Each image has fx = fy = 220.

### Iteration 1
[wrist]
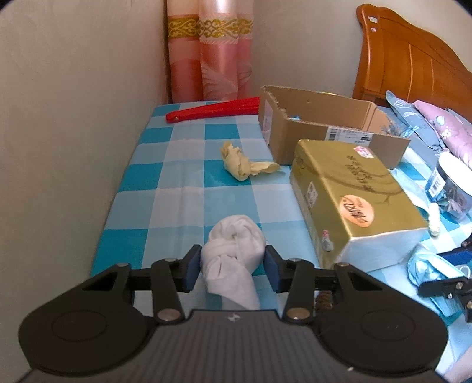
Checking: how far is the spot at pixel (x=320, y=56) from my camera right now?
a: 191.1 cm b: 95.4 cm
b: 95.4 cm

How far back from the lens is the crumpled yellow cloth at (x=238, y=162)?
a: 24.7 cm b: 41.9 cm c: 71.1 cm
a: 24.7 cm

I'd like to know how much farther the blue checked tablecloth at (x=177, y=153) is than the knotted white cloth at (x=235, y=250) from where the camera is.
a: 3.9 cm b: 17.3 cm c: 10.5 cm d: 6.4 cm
b: 17.3 cm

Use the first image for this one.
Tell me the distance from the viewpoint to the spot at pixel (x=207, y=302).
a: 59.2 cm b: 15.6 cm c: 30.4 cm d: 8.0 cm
b: 15.6 cm

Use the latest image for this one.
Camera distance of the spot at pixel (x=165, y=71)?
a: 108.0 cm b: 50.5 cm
b: 50.5 cm


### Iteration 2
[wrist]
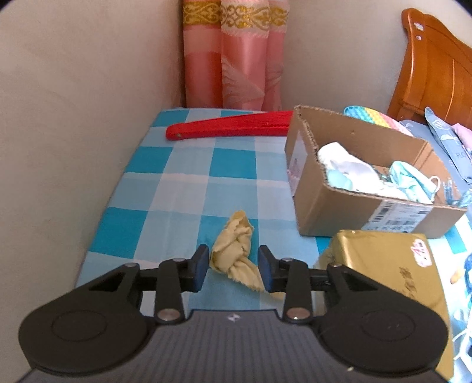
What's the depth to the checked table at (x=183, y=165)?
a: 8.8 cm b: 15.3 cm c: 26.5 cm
c: 26.5 cm


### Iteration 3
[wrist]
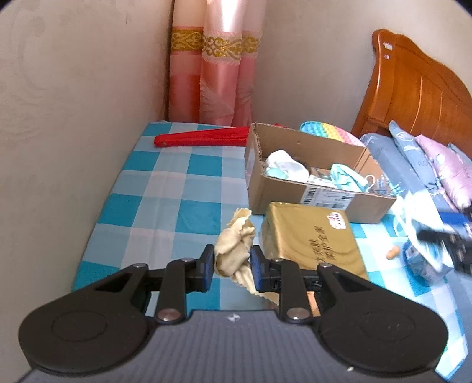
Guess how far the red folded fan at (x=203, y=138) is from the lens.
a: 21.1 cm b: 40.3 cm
b: 40.3 cm

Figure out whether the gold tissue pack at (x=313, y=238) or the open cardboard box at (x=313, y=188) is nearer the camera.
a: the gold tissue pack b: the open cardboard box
a: the gold tissue pack

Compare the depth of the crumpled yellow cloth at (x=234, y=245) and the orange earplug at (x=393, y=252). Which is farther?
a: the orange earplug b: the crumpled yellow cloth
a: the orange earplug

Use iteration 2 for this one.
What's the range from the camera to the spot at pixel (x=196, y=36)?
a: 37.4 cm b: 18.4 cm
a: 37.4 cm


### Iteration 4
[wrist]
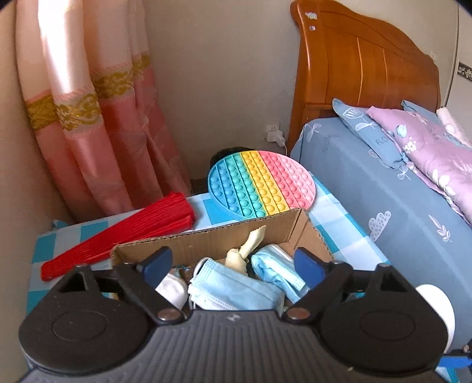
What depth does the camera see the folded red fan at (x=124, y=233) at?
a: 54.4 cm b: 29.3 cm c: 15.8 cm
b: 29.3 cm

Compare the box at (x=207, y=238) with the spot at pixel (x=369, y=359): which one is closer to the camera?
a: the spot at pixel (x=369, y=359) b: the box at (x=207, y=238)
a: the spot at pixel (x=369, y=359)

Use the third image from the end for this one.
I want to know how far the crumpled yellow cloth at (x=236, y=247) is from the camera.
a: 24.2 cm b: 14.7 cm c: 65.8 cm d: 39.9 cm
b: 14.7 cm

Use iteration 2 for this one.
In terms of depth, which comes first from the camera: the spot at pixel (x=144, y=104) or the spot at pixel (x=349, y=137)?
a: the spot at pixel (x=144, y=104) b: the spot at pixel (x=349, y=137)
b: the spot at pixel (x=349, y=137)


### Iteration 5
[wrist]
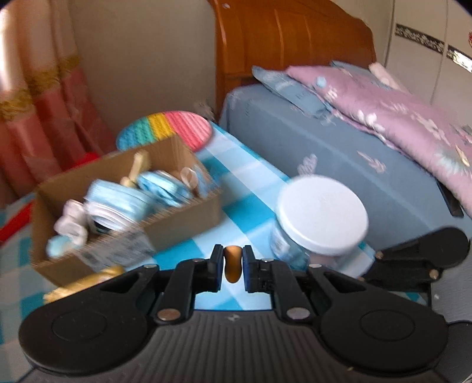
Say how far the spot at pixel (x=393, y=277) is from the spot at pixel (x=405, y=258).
1.9 cm

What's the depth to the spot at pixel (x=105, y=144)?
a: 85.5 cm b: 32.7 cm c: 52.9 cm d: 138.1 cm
a: 85.5 cm

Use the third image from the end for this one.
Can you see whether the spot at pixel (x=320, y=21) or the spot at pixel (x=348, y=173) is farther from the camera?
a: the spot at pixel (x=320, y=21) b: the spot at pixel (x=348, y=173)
a: the spot at pixel (x=320, y=21)


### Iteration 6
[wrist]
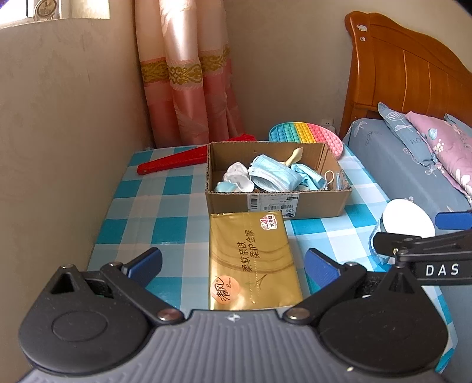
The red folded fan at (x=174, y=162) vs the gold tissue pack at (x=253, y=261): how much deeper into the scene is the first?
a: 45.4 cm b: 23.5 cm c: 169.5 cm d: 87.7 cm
b: 23.5 cm

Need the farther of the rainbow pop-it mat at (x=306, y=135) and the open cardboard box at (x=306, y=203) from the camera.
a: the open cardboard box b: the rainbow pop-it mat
b: the rainbow pop-it mat

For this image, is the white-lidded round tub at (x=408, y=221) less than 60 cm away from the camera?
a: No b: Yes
b: Yes

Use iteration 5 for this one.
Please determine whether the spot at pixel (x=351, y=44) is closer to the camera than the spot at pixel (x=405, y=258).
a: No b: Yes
a: No

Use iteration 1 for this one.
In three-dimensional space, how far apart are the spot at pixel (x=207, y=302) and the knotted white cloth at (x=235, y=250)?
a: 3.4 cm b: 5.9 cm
b: 5.9 cm

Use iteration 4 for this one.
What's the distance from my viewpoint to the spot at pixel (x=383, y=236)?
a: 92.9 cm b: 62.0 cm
b: 62.0 cm

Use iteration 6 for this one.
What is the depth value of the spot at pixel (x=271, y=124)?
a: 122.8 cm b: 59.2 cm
a: 122.8 cm

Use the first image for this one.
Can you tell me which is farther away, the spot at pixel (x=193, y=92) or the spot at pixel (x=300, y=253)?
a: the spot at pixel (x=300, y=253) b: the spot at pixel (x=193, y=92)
b: the spot at pixel (x=193, y=92)

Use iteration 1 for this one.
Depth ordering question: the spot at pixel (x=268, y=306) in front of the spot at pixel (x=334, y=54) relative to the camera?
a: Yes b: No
a: Yes

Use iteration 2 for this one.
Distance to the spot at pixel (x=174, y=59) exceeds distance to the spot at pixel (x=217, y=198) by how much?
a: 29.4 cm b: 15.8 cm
b: 15.8 cm

